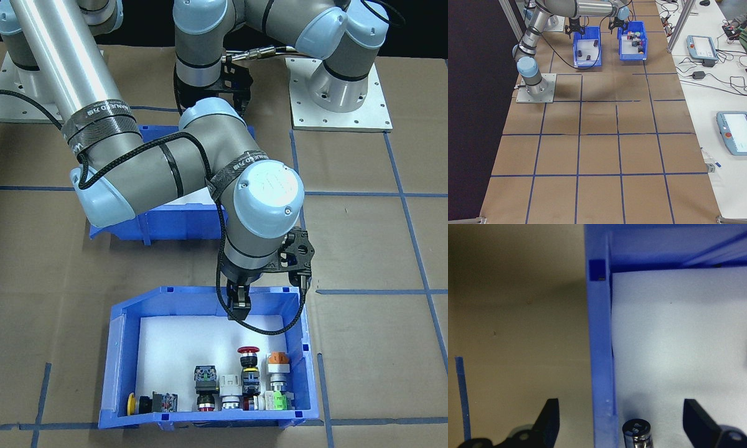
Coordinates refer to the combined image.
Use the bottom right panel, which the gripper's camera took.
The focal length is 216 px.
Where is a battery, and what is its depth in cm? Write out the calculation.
Position in the image: (637, 431)
Edge pixels: (623, 433), (650, 433)
Apparent size = 650 - 623 = 27 px
Physical size ~ 2.8 cm
Depth = focal length * physical size / apparent size = 216 * 2.8 / 27 = 22.4 cm
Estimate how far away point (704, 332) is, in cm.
22.7
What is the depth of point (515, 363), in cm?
26.1
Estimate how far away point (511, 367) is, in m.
0.26
